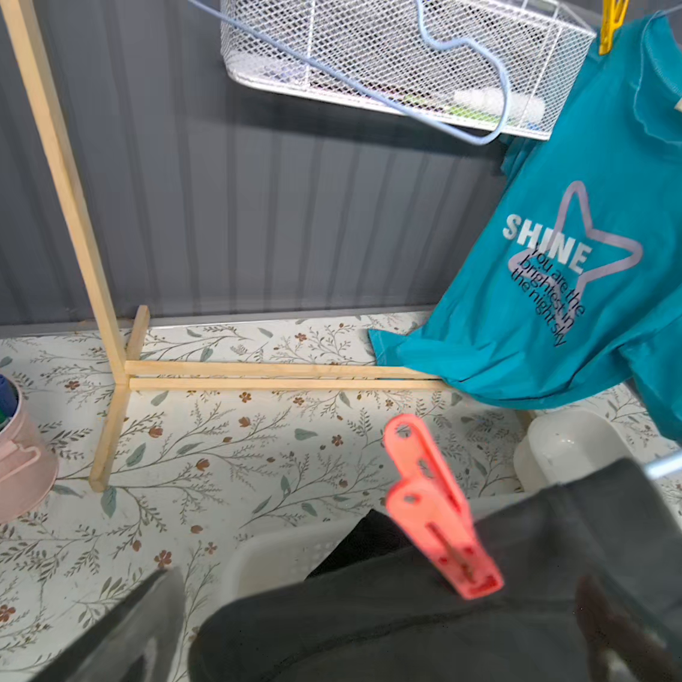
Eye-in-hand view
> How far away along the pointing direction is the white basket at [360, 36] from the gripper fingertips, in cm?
roughly 39.2 centimeters
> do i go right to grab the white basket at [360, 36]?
no
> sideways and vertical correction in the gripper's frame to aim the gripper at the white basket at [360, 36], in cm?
left by 1.3 centimeters; up by 16.8 centimeters
